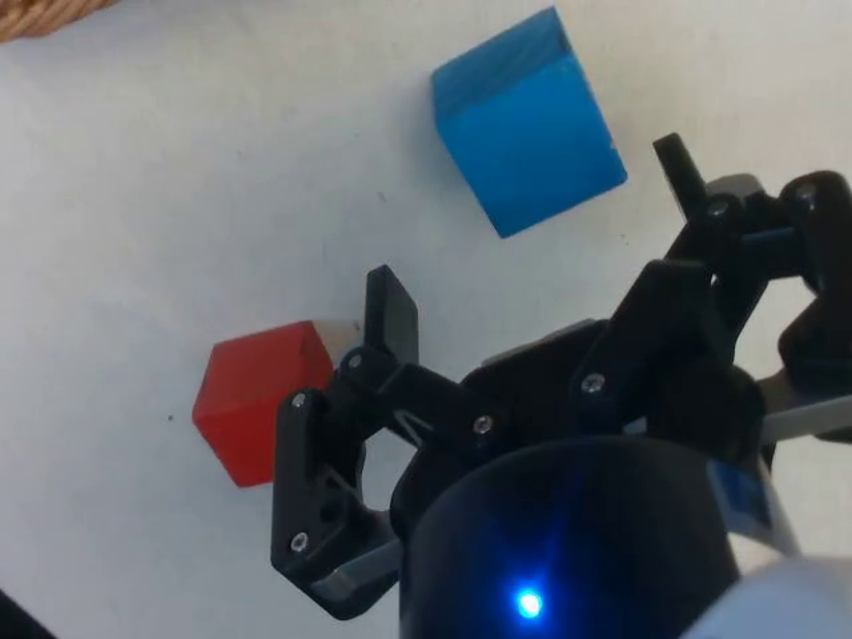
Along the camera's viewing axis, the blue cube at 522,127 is 25.4 cm out.
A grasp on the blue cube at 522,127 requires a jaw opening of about 4.6 cm.
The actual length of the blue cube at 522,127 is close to 6.7 cm.
